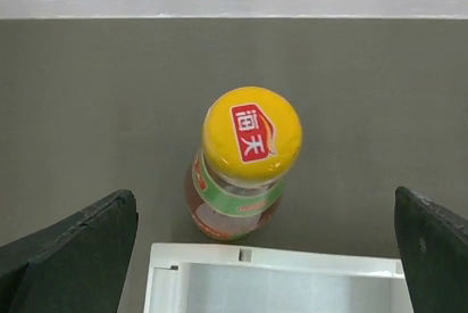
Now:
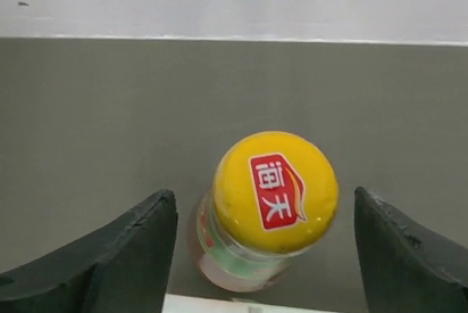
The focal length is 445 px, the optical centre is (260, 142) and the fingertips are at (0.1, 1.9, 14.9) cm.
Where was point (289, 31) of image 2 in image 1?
[275, 8]
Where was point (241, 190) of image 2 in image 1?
[224, 131]
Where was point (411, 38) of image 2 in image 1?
[390, 12]
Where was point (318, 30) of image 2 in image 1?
[303, 6]
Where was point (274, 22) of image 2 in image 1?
out of view
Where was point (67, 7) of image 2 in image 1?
out of view
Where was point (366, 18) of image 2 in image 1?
out of view
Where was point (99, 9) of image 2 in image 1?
out of view
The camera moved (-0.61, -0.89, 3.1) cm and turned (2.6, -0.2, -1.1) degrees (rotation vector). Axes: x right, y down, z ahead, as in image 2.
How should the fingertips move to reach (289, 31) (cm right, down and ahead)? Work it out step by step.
Same point in image 1: (275, 8)
Lens distortion: small
Corrected for the turn = (275, 8) rotated by (-2.6, 0.2, 1.1) degrees = (279, 30)
Disparity in x = 279 - 289 = -10 px
Pixels from centre = 279 - 260 = 19 px
Depth = (focal length * move right - pixels from centre * move ahead) / disparity = (445 * (-0.61) - 19 * 3.1) / (-10) = (-271.45 - 58.9) / (-10) = -330.35 / (-10) = 33.0 cm
Right of the camera = (x - centre x) * depth / focal length = (289 - 260) * 33.0 / 445 = 2.2 cm
Down from the camera = (y - centre y) * depth / focal length = (31 - 142) * 33.0 / 445 = -8.2 cm
Offset = (right, down, depth) - fingertips = (2.2, -8.2, 33.0) - (0.1, 1.9, 14.9) = (2.1, -10.1, 18.1) cm
If I closed now, would that point be between the fingertips? no
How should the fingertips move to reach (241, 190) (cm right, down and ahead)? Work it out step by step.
Same point in image 1: (224, 131)
Lens distortion: small
Corrected for the turn = (224, 131) rotated by (-2.6, 0.2, 1.1) degrees = (226, 151)
Disparity in y = 151 - 190 = -39 px
Pixels from centre = 151 - 142 = 9 px
Depth = (focal length * move down - pixels from centre * move ahead) / disparity = (445 * (-0.89) - 9 * 3.1) / (-39) = (-396.05 - 27.9) / (-39) = -423.95 / (-39) = 10.9 cm
Right of the camera = (x - centre x) * depth / focal length = (241 - 260) * 10.9 / 445 = -0.5 cm
Down from the camera = (y - centre y) * depth / focal length = (190 - 142) * 10.9 / 445 = 1.2 cm
Offset = (right, down, depth) - fingertips = (-0.5, 1.2, 10.9) - (0.1, 1.9, 14.9) = (-0.6, -0.7, -4.0) cm
If I closed now, would that point be between the fingertips? no
